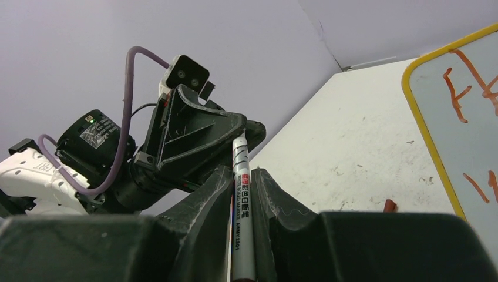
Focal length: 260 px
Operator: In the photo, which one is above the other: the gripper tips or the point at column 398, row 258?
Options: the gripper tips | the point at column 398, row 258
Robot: the gripper tips
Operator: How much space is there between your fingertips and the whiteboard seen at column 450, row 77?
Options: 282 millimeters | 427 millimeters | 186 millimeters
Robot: 186 millimeters
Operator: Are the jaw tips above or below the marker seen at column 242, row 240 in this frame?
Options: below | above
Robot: above
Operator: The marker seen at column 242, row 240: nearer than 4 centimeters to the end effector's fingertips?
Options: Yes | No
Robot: No
